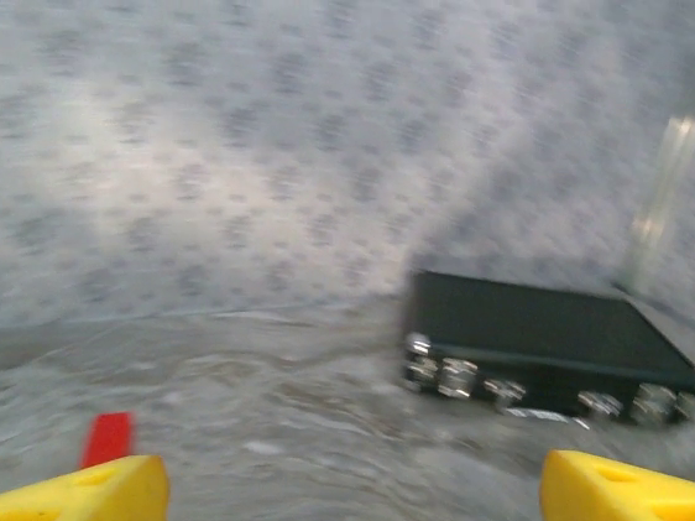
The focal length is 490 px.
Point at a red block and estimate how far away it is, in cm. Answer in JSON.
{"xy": [109, 442], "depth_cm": 37.5}
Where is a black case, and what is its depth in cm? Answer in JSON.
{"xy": [568, 353], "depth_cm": 48.8}
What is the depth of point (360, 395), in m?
0.505
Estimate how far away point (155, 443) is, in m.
0.418
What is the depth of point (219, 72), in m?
0.545
